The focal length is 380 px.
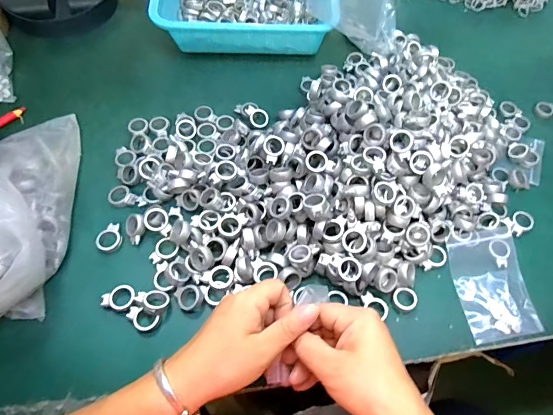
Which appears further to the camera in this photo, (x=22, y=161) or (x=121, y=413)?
(x=22, y=161)

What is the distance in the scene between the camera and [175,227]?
44.2 centimetres

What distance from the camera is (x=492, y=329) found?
0.392m

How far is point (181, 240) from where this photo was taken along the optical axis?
0.430m

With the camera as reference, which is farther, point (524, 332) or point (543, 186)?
point (543, 186)

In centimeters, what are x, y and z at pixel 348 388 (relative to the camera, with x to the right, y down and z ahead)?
(5.2, 12.7, 26.7)

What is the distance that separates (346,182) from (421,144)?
9.5 centimetres

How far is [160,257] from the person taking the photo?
0.441 m

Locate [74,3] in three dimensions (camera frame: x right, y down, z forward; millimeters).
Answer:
(-305, -314, 607)

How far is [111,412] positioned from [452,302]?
339mm

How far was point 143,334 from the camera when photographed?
408mm

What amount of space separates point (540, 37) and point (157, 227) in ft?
2.233

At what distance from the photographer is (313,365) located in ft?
0.919

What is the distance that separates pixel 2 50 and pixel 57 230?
0.304 m

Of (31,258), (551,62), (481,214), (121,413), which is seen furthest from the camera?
(551,62)

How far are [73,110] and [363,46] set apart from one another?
17.03 inches

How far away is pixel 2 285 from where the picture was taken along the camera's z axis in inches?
14.67

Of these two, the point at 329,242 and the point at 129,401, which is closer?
the point at 129,401

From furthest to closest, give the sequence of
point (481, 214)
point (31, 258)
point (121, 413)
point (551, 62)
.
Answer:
point (551, 62), point (481, 214), point (31, 258), point (121, 413)

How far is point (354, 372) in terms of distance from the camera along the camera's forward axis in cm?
26.8

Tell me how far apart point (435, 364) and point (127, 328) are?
419 mm

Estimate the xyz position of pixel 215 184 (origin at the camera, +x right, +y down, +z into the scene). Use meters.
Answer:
(-0.069, -0.028, 0.458)

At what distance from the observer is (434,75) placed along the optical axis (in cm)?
45.7
